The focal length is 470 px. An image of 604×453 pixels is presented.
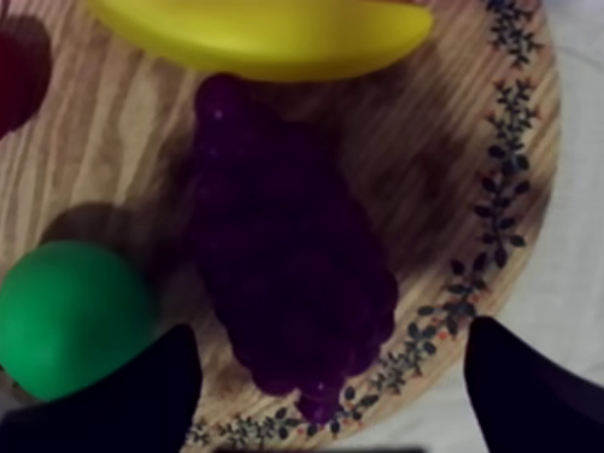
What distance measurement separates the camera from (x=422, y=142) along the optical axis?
0.168 metres

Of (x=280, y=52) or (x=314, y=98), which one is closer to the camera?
(x=280, y=52)

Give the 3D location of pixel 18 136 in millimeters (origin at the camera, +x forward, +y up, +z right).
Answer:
(163, 36, -116)

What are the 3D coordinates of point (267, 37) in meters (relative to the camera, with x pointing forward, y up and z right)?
(0.127, 0.054, -0.011)

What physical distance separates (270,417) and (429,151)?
13.4cm

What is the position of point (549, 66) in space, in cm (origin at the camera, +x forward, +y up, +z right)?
(15.4, 6.2, 9.3)

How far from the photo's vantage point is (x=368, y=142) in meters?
0.169

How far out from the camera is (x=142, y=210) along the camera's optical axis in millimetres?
175

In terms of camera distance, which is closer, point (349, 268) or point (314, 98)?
point (349, 268)

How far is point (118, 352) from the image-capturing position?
144 millimetres

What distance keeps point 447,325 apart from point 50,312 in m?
0.152

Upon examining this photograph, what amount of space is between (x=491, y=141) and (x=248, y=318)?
10.9 cm

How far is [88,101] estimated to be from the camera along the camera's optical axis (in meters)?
0.161

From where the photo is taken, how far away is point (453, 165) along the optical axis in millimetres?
169

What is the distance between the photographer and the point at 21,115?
0.497ft

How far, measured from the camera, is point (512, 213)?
0.172m

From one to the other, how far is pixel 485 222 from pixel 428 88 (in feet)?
0.187

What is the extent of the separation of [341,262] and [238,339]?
42 millimetres

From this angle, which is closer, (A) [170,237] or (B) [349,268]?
(B) [349,268]

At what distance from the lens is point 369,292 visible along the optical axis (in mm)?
144

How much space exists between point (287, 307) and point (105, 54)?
114 mm
